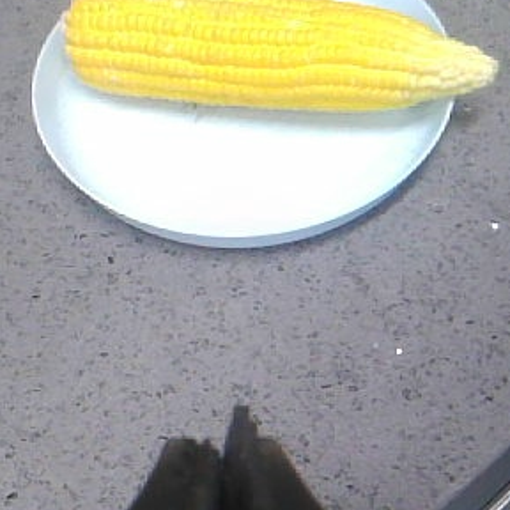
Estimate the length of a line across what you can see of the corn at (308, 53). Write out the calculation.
Real span: about 17.9 cm
Endpoints: (65, 27), (495, 73)
Span in pixels = sqrt((495 - 65)^2 + (73 - 27)^2) = 432 px
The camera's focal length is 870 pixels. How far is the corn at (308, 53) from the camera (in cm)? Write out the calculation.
Depth = focal length * real span / span in pixels = 870 * 17.9 / 432 = 36.0 cm
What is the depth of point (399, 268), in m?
0.342
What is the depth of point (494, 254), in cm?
34.2
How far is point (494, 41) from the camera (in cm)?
40.9
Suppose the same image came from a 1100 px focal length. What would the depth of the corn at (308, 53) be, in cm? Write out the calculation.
Depth = focal length * real span / span in pixels = 1100 * 17.9 / 432 = 45.6 cm
